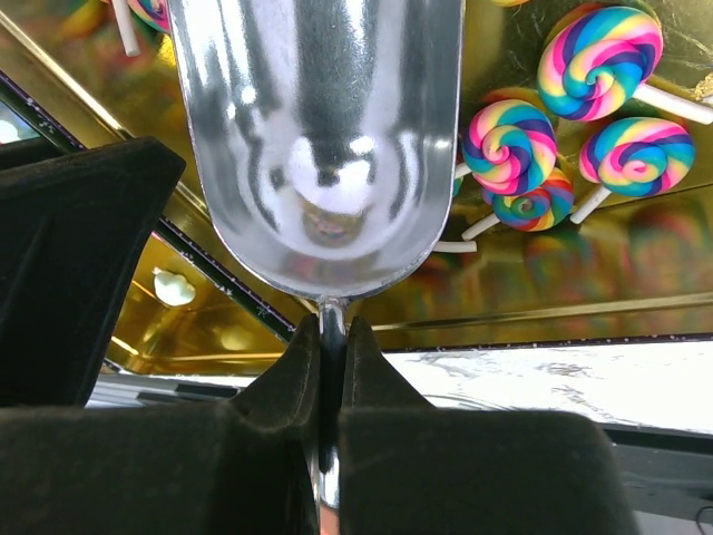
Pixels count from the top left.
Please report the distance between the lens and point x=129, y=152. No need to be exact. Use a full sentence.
Point x=129, y=152 appears at a camera distance of 4 in.

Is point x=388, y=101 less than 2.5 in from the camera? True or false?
False

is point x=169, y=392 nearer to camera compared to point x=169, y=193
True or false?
False

